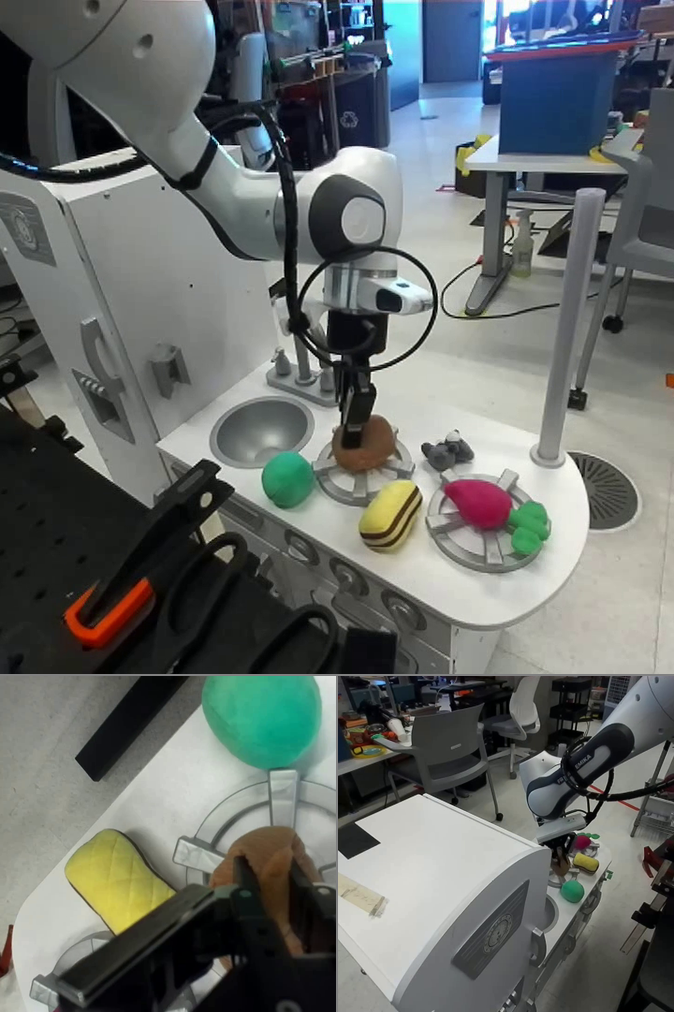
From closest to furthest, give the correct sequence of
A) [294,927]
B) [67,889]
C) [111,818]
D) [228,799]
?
[294,927], [228,799], [111,818], [67,889]

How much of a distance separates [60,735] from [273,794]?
0.752m

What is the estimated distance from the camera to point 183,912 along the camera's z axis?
4.31 inches

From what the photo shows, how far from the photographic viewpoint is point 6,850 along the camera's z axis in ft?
3.148

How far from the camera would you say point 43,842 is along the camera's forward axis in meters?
0.897

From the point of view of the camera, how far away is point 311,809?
202 millimetres

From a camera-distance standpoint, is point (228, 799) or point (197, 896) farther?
point (228, 799)

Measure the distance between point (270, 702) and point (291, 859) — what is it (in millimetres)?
76

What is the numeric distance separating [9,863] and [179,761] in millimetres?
838

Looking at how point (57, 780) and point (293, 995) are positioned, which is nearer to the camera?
point (293, 995)

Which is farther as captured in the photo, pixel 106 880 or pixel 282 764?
pixel 106 880

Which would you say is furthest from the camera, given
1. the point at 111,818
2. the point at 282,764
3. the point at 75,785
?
the point at 75,785

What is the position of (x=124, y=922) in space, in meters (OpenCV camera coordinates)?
(-0.028, 0.051, 0.227)

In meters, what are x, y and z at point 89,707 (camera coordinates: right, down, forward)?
(-0.174, -0.308, 0.800)

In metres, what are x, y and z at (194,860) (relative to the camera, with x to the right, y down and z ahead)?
(0.017, 0.011, 0.220)

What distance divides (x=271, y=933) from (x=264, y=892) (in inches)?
1.44

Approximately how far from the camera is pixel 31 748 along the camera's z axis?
885 millimetres

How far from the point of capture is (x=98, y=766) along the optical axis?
0.738 metres

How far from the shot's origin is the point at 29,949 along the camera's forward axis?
32.7cm

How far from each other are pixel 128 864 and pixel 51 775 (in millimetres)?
702

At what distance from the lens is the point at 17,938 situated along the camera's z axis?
0.332 meters

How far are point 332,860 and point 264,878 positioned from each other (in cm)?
8.7

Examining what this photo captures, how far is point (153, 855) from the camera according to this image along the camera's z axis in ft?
0.855
